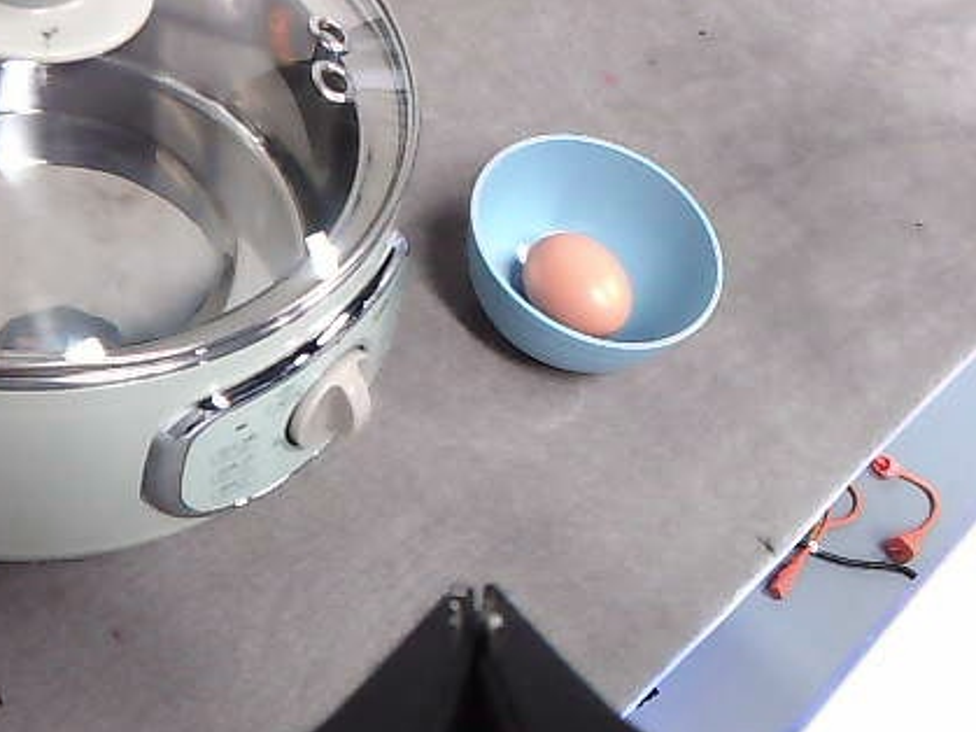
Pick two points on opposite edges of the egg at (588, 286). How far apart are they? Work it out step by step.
True size: about 5.2 cm
Opposite edges: (528, 256), (632, 308)
Size in pixels = sqrt((632 - 528)^2 + (308 - 256)^2) = 116 px
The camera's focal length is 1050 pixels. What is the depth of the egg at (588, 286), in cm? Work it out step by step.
Depth = focal length * true size / size in pixels = 1050 * 5.2 / 116 = 47.1 cm
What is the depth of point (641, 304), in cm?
49.1
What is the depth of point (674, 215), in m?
0.496
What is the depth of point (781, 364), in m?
0.525
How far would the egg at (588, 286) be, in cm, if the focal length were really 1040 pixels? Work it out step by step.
Depth = focal length * true size / size in pixels = 1040 * 5.2 / 116 = 46.6 cm
